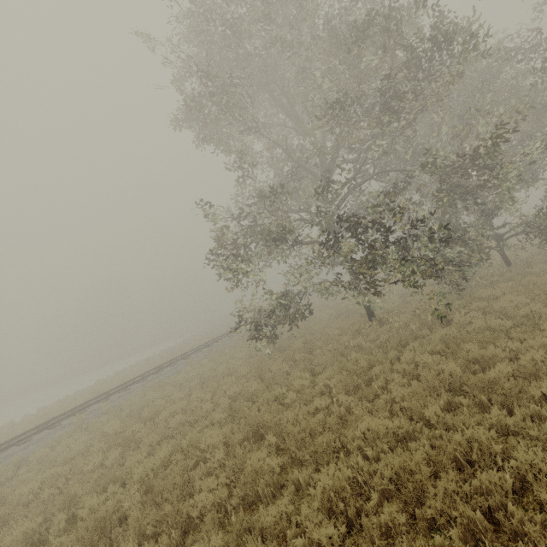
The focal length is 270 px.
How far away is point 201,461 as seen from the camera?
7.12m

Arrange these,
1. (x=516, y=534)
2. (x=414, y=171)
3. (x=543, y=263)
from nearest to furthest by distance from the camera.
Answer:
(x=516, y=534) < (x=414, y=171) < (x=543, y=263)

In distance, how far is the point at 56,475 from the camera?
8758mm

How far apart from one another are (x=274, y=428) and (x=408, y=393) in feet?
11.2

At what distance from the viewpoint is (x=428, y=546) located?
355 centimetres

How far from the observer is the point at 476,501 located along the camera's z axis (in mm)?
3662

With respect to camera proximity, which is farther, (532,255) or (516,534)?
(532,255)

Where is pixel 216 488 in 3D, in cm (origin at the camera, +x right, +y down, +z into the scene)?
(-120, 454, 578)

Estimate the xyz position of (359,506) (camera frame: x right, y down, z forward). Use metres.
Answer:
(1.31, 3.54, 4.16)

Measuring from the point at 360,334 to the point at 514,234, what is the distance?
997 centimetres

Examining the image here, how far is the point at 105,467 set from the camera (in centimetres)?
843

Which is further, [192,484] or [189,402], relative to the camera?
[189,402]

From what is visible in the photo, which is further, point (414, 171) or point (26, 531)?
point (414, 171)

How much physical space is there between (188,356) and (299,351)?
1180 cm

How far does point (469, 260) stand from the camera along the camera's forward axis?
11.6 m

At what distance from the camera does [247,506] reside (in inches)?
205

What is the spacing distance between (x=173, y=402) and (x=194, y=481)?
7.32 m

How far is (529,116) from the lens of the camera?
1237 centimetres

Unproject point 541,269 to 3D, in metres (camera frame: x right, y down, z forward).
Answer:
(12.51, -0.18, 12.77)

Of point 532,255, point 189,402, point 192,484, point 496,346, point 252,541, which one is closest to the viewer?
point 252,541

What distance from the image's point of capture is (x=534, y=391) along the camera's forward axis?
5199mm
